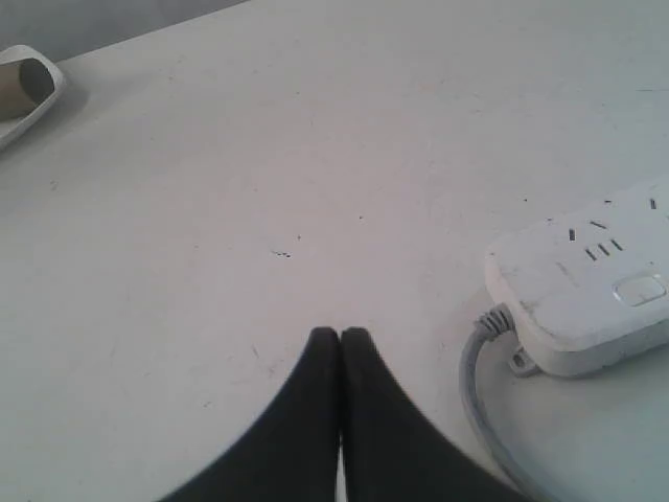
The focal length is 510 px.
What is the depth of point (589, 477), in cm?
18.7
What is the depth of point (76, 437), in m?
0.257
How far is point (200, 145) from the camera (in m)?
0.431
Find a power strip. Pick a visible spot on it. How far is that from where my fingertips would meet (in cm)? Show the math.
Where the fingertips would meet: pixel (339, 365), depth ≈ 12.0 cm
Power strip: pixel (585, 299), depth ≈ 20.2 cm
Ahead = object depth − fingertip depth = 20.2 − 12.0 = 8.2 cm
Right of the fingertips ≈ 9.7 cm
Down from the fingertips ≈ -0.4 cm
Distance = √(ahead² + right² + down²) = √(8.2² + 9.7² + (-0.4)²) = 12.7 cm
